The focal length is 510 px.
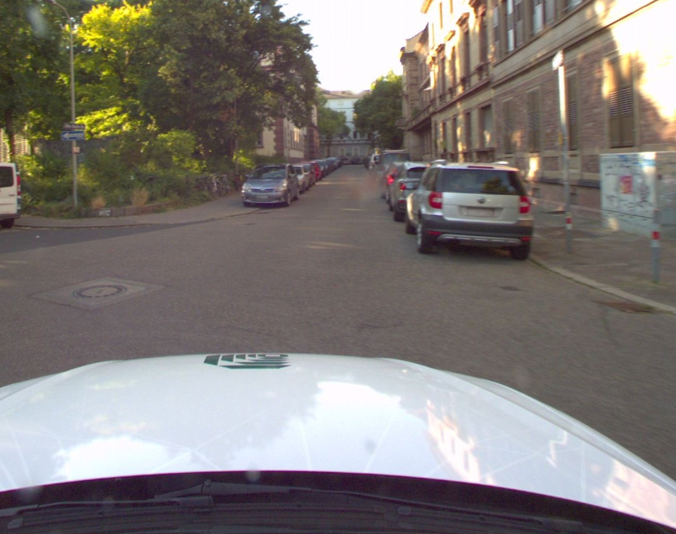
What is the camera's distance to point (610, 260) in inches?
367

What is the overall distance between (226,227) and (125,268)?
5.71 m

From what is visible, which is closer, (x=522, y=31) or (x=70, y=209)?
(x=70, y=209)

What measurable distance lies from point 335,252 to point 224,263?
7.17 feet

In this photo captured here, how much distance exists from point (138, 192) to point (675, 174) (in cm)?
1390

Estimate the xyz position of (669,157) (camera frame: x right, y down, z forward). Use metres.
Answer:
(5.85, -2.06, 10.41)

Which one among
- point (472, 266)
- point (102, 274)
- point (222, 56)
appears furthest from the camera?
point (222, 56)

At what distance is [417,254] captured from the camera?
9.63m

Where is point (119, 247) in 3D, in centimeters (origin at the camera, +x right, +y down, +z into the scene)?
(-445, -33, 996)

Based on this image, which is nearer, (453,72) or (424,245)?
(424,245)

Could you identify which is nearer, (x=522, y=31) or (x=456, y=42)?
(x=522, y=31)

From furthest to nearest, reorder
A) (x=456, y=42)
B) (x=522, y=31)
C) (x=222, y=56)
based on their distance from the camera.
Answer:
(x=456, y=42)
(x=222, y=56)
(x=522, y=31)

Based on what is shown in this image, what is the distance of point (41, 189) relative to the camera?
17031 mm

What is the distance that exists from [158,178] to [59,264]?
10.7m

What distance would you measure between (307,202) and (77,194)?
9166 millimetres

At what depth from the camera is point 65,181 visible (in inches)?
686

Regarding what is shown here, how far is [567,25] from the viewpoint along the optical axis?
1485 centimetres

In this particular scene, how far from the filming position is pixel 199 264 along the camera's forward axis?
8.21 meters

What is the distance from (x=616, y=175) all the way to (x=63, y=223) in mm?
14202

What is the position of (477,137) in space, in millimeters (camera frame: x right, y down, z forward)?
(7284, -6979, 28910)

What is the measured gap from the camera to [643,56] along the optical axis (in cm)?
1142

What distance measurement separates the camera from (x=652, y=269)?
8.57 metres

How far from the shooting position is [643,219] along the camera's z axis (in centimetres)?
1104
